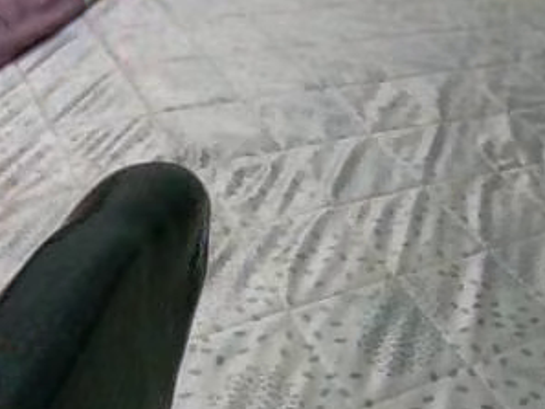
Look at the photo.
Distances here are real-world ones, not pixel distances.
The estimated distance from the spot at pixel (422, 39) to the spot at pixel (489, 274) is 42.6 cm.
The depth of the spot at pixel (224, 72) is 83.8 cm.
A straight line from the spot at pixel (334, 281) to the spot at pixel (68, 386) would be 53.8 cm long.
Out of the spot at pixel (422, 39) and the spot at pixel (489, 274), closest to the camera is the spot at pixel (489, 274).
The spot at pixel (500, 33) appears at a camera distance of 97.9 cm.
